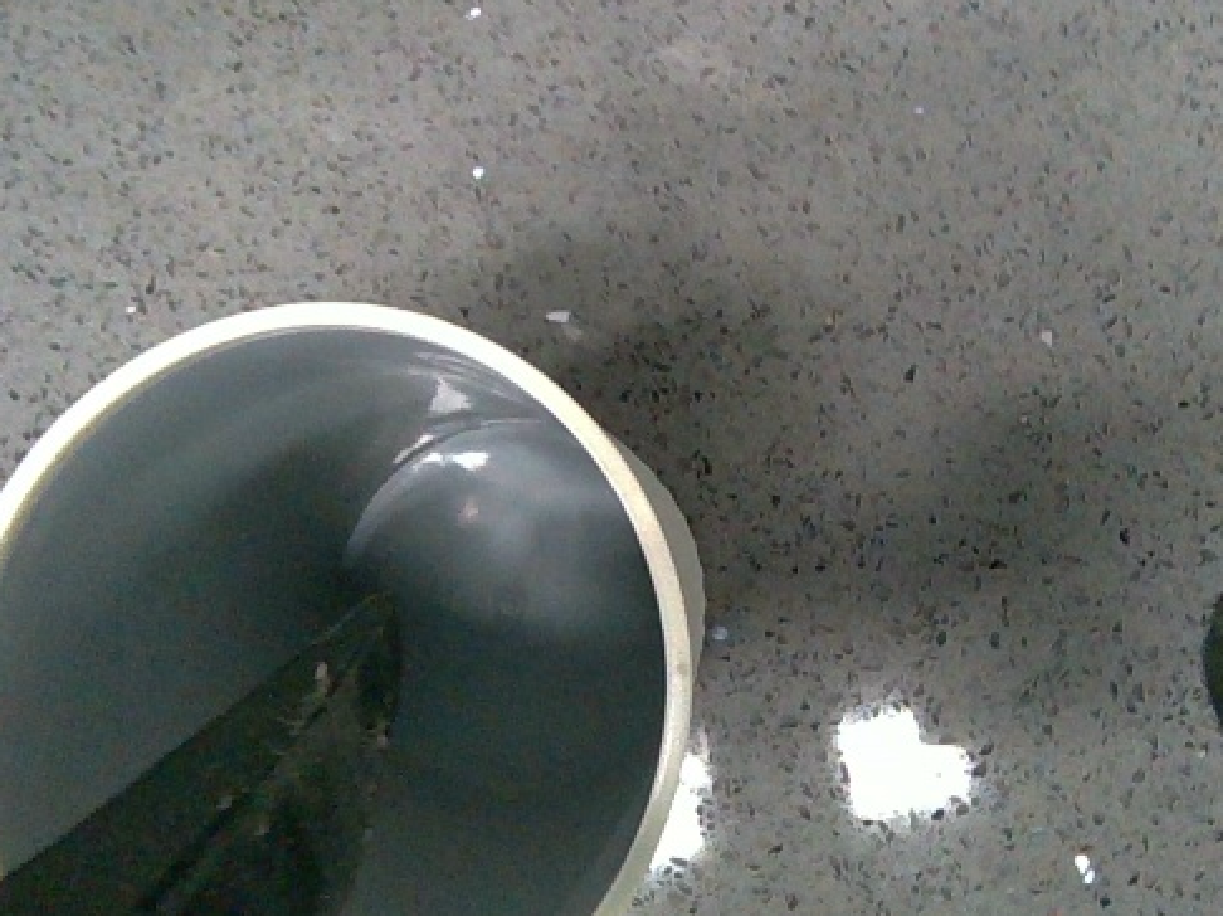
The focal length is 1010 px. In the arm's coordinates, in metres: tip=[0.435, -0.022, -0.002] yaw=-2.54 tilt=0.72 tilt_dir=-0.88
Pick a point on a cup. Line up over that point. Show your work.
Cup: pixel (200, 509)
Where the gripper would land: (774, 606)
Offset right in the image ≈ -0.079 m
Offset up in the image ≈ 0.012 m
Image right, in the arm's axes = (cos(yaw), sin(yaw)) = (cos(-2.54), sin(-2.54)) = (-0.824, -0.566)
Image up, in the arm's axes = (-sin(yaw), cos(yaw)) = (0.566, -0.824)
Move = offset right × image right + offset up × image up = -0.079 × (-0.824, -0.566) + 0.012 × (0.566, -0.824) = (0.072, 0.035) m
Goal = tip + move = (0.435, -0.022) + (0.072, 0.035) = (0.507, 0.013) m
Distance to move = √(0.072² + 0.035²) = 0.080 m
Lined up before the move (within 0.02 m)? 0.080 ≥ 0.02, so no
